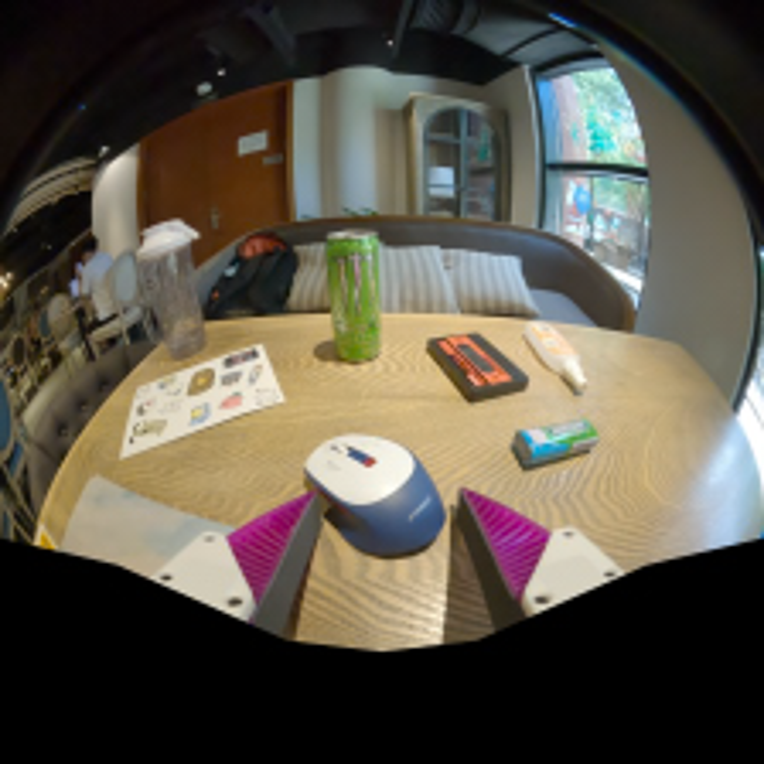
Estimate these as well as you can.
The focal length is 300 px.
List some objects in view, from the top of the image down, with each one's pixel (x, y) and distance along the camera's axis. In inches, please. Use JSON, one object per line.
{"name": "glass door cabinet", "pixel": [458, 168], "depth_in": 75.9}
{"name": "green beverage can", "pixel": [353, 257], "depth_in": 11.4}
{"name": "black backpack", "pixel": [260, 274], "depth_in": 44.6}
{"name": "striped pillow", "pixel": [482, 281], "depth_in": 41.5}
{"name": "gray sofa", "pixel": [564, 281], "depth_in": 45.9}
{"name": "striped pillow", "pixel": [414, 281], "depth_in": 41.7}
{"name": "striped pillow", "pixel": [308, 295], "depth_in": 44.1}
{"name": "white plastic bottle", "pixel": [561, 356], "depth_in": 13.2}
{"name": "black and red cassette tape", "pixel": [475, 366], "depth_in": 12.8}
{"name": "white sticker sheet", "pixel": [165, 410], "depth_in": 11.4}
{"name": "blue and white computer mouse", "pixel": [380, 496], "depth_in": 6.5}

